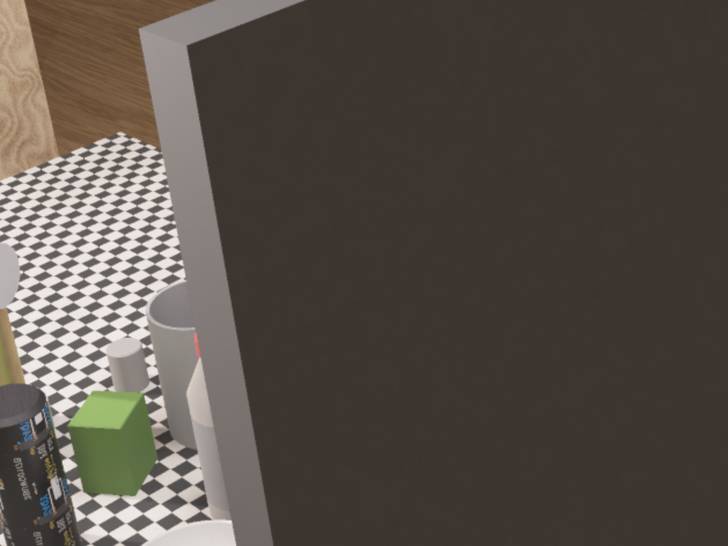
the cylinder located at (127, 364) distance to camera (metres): 1.314
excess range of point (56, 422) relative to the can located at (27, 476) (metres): 0.215
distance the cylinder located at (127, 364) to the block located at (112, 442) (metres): 0.146
